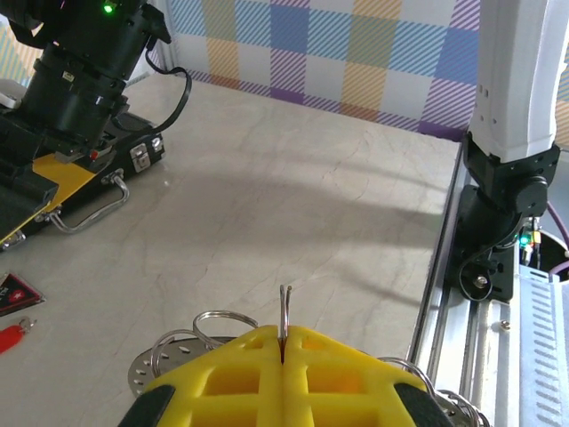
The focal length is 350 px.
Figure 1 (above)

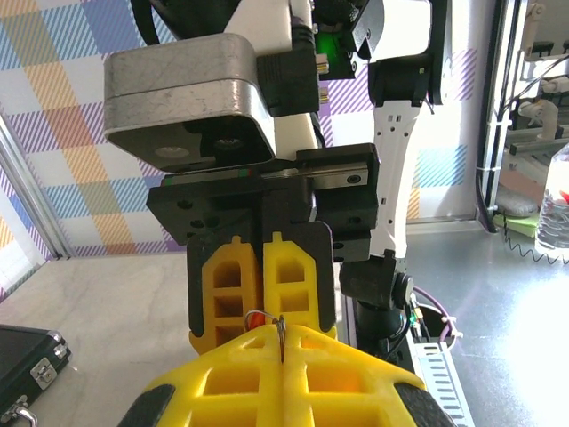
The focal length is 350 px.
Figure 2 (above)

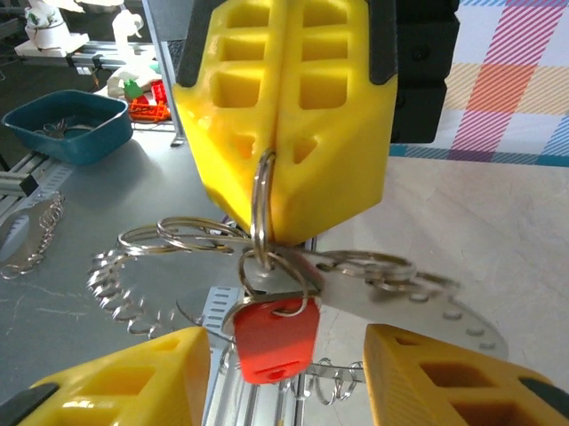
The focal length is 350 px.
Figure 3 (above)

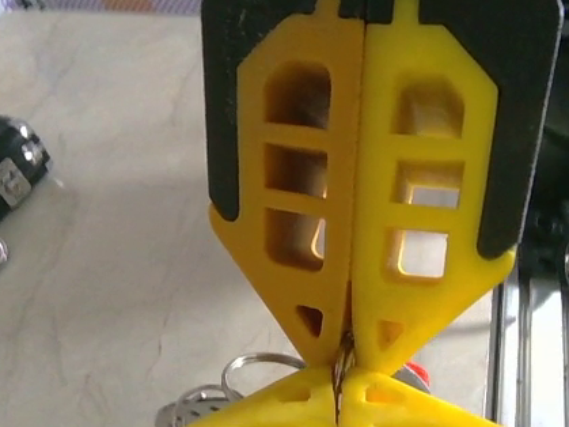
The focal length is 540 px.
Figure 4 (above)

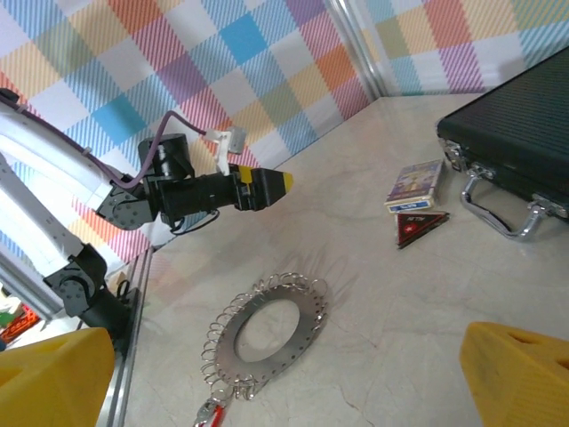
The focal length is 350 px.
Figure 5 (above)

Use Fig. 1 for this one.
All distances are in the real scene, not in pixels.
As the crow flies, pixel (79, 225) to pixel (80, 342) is 16.9 cm.
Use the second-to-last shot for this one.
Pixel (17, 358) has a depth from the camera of 42.6 cm.
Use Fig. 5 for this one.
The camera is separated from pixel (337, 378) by 29.6 cm.
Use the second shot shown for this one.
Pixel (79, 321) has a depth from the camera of 63.8 cm.
